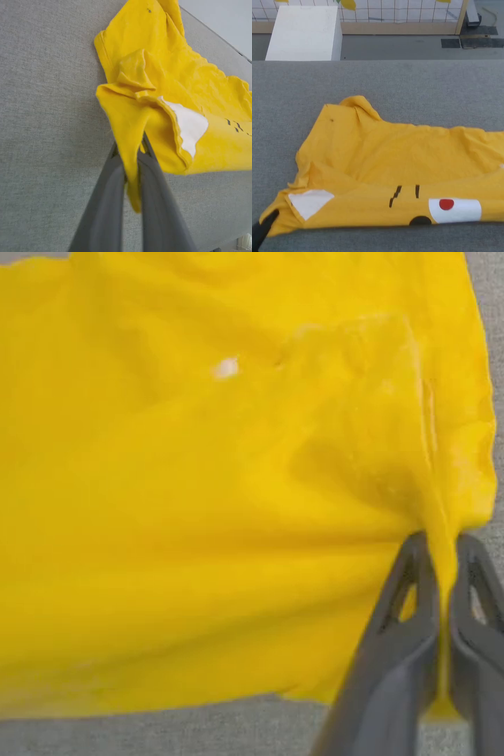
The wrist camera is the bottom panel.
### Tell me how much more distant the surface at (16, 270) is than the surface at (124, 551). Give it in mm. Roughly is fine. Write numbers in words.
ninety-five millimetres

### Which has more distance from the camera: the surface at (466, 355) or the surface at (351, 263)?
the surface at (351, 263)

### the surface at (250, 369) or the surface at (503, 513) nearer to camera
the surface at (503, 513)

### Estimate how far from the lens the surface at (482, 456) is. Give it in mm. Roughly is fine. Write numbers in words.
one hundred fifty millimetres

